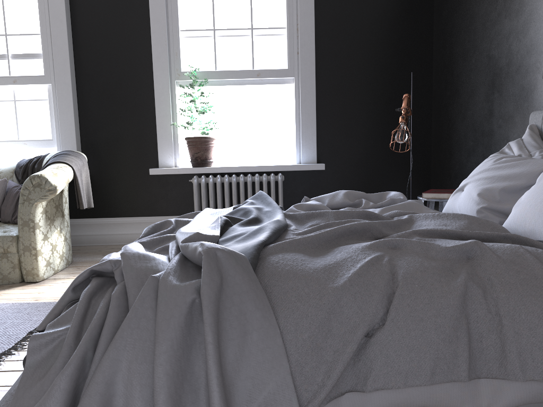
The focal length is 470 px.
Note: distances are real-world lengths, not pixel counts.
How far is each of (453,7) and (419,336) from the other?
4438mm

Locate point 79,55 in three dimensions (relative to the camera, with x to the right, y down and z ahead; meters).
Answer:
(-2.21, -1.81, 5.43)

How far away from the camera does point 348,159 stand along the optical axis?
563 centimetres

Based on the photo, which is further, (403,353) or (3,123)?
(3,123)

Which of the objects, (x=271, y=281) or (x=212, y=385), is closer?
(x=212, y=385)

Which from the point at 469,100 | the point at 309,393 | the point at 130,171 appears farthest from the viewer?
the point at 130,171

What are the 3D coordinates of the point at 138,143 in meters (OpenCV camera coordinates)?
(-1.58, -0.82, 5.57)

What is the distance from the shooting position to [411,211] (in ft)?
8.44

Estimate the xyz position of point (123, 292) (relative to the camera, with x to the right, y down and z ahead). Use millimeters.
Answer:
(-497, 267, 1583)

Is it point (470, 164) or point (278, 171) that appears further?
point (278, 171)

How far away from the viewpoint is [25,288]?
3.90m

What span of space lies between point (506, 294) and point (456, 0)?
4.18m

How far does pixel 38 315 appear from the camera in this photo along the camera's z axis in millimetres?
3205

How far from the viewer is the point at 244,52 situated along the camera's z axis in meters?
5.37

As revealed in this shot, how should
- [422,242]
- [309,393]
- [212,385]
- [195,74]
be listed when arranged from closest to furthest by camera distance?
[212,385] < [309,393] < [422,242] < [195,74]

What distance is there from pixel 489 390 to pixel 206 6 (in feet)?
16.3

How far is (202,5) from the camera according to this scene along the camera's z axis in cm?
529

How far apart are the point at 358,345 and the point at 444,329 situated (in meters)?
0.29

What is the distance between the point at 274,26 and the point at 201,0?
2.87 ft

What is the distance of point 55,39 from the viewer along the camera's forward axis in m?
5.27

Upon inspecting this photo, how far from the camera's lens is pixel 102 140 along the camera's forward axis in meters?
5.56

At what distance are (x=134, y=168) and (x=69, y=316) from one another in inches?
165

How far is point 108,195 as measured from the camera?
222 inches
